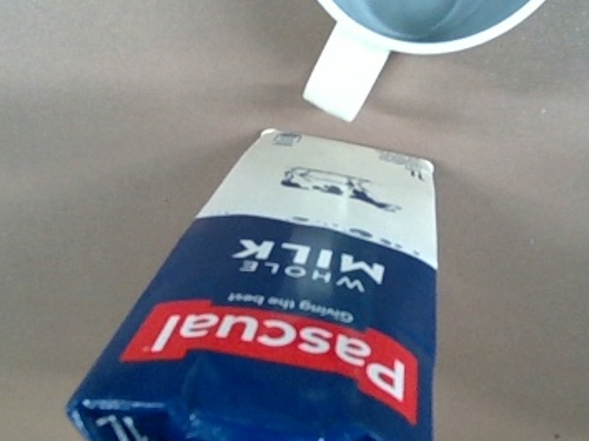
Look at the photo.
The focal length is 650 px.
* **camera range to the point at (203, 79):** 11.1 inches
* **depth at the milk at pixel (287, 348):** 4.8 inches
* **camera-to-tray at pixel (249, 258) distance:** not in view
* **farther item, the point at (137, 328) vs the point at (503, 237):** the point at (503, 237)
